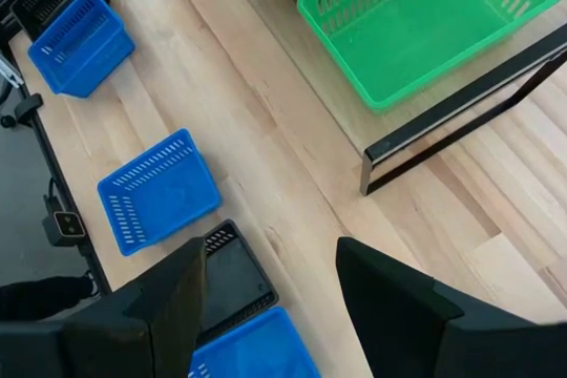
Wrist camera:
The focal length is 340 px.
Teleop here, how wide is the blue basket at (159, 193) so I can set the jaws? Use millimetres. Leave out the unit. 155
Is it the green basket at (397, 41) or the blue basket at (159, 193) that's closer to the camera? green basket
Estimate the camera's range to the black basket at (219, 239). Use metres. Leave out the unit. 0.446
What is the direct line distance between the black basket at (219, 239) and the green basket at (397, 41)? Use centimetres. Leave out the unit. 34.5
